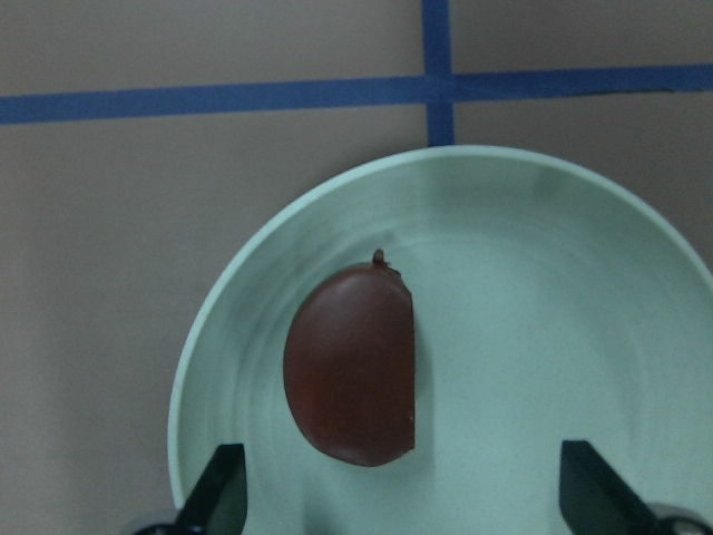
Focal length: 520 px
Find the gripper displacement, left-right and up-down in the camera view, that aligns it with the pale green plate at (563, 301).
2.5 inches to the right, then 1.7 inches up
